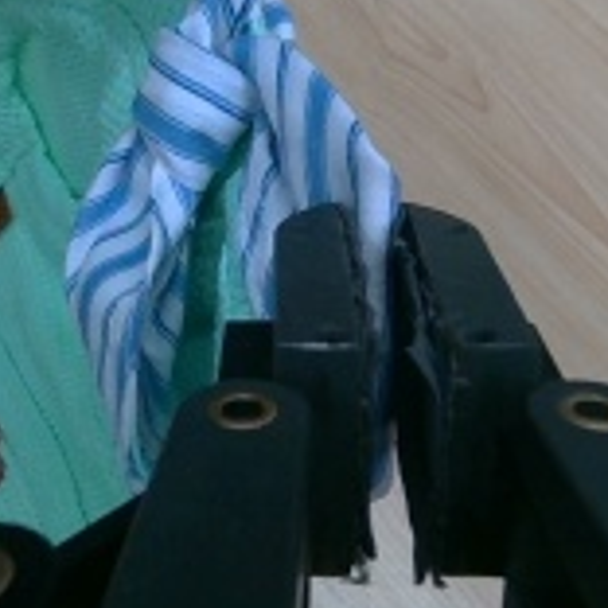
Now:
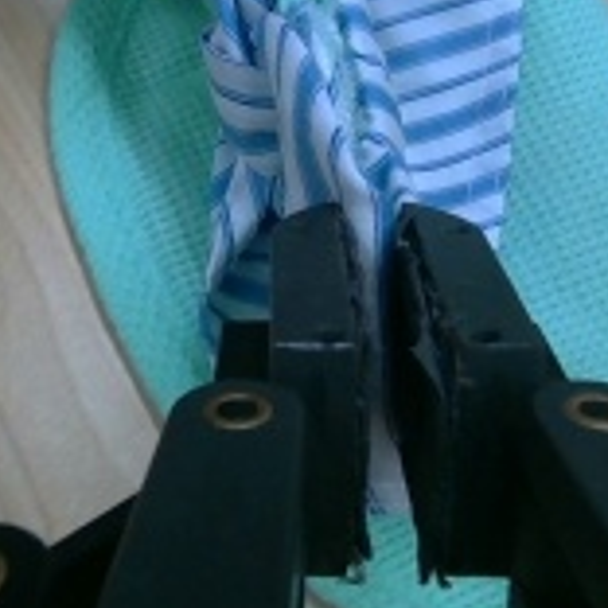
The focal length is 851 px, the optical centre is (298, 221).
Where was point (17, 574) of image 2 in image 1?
on the gripper
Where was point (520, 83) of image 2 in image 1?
hidden
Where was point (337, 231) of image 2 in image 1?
on the gripper
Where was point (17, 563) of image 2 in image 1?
on the gripper
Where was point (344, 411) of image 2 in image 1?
on the gripper
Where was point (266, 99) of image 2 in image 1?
moved
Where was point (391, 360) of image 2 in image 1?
on the gripper
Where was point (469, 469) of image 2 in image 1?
on the gripper
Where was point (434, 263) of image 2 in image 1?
on the gripper
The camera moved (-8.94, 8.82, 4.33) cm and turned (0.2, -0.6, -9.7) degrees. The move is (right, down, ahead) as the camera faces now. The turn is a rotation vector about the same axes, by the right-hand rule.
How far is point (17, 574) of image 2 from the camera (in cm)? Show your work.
Match in image 1: it moves with the camera, so can't triangulate
Depth by eye ≈ 5.6 cm
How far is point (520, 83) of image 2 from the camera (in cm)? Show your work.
Match in image 1: hidden, so can't triangulate
Depth by eye ≈ 17.3 cm
